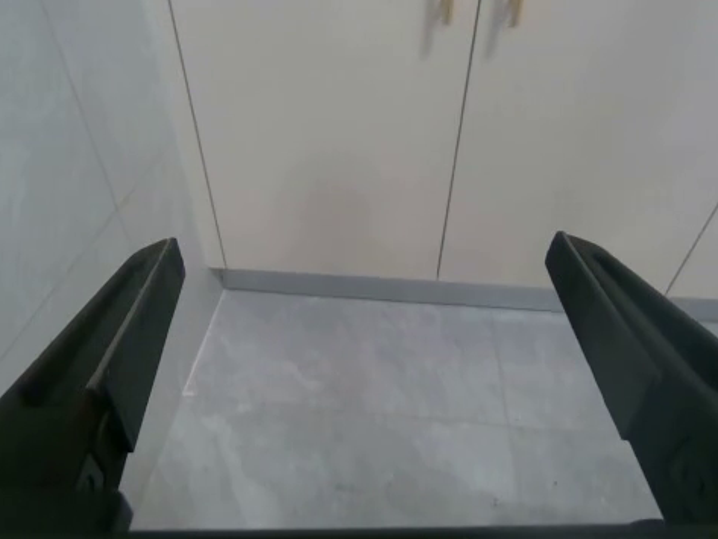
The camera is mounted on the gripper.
pixel column 647, row 79 camera depth (inches): 26.8
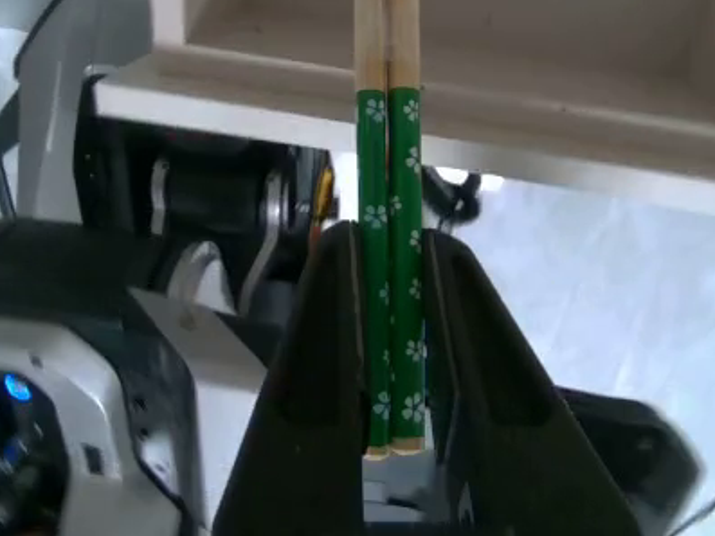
pixel column 442, row 15 camera depth (inches): 17.3
